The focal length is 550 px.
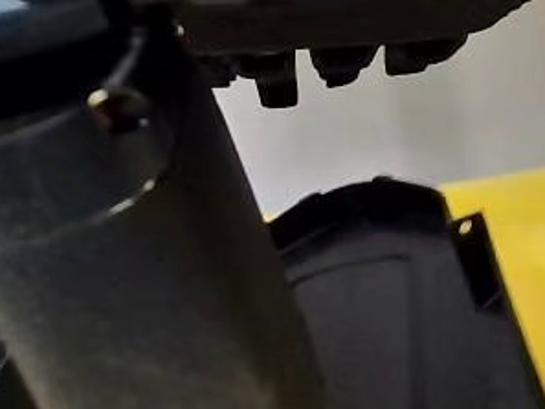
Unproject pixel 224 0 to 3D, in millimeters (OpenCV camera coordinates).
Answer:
(-6, -23, 62)

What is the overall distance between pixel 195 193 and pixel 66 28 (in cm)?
2.2

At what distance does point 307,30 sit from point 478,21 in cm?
2.4

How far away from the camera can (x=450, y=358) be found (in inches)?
7.65

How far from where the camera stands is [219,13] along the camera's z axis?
67mm

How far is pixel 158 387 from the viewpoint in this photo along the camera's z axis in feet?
0.221

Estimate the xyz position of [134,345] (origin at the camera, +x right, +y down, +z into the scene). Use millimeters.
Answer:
(-16, 16, 65)

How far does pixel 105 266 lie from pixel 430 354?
164 mm

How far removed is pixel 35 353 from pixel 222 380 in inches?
0.88

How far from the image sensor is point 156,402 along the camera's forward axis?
0.223 feet

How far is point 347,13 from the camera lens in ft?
0.227

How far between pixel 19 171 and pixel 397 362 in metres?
0.172

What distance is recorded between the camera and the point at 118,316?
0.206 ft

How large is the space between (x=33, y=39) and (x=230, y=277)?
3.4cm

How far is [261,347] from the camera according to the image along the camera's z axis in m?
0.072

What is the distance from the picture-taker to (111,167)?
57 mm

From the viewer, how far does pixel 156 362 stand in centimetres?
6.6

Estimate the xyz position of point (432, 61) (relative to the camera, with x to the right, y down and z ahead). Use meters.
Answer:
(0.030, -0.027, 0.104)
